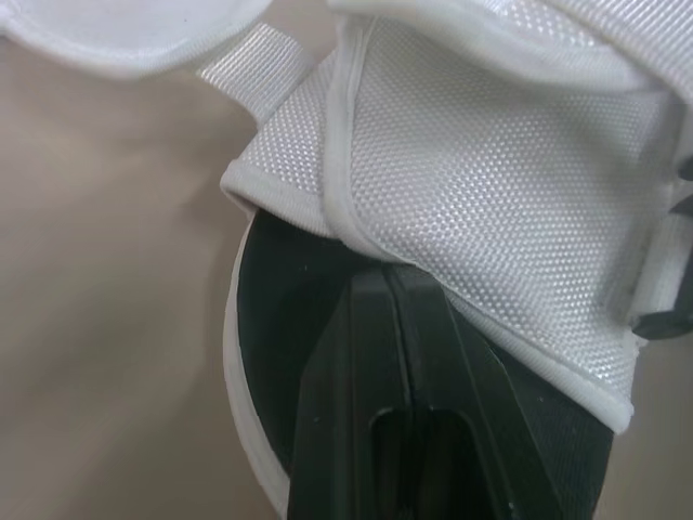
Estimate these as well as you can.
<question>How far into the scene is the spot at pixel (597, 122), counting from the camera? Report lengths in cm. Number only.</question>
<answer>9.3</answer>
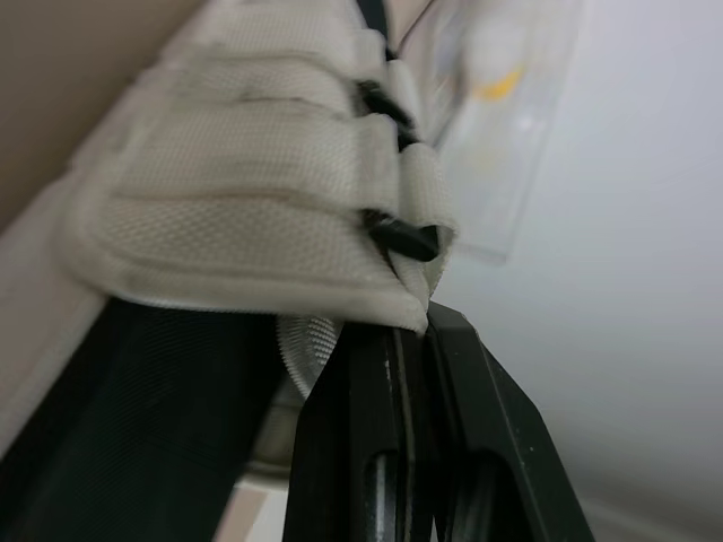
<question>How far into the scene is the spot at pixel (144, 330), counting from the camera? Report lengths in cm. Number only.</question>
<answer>6.7</answer>
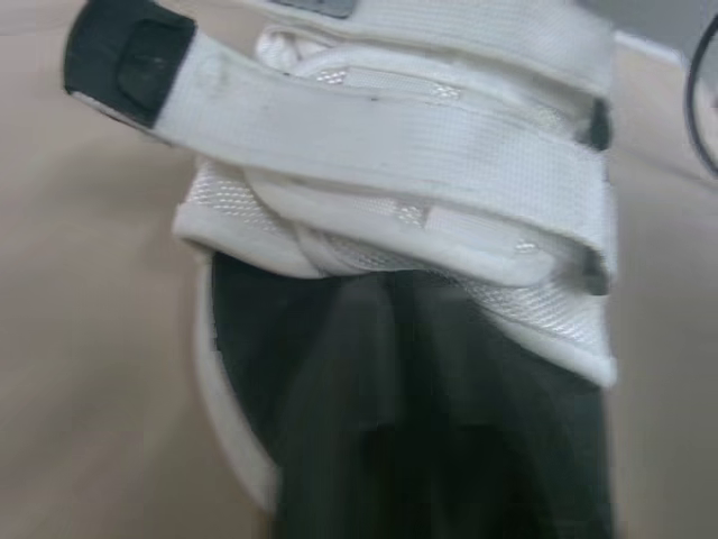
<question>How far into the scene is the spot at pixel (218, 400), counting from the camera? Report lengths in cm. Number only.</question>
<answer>8.7</answer>
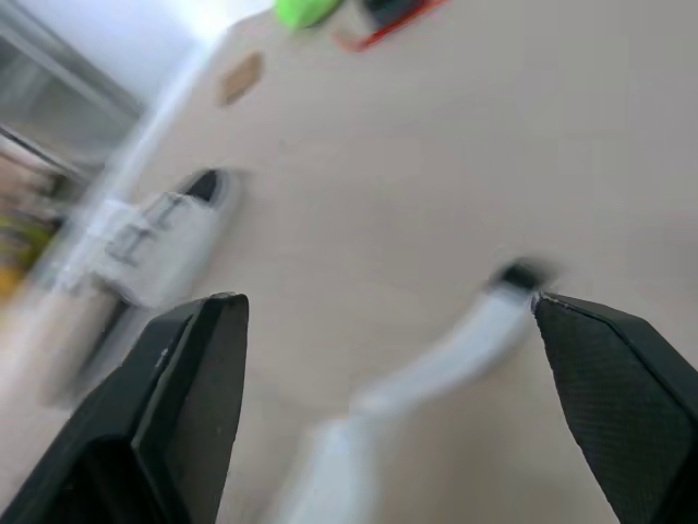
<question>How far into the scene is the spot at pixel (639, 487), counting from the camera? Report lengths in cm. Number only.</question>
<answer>6.6</answer>
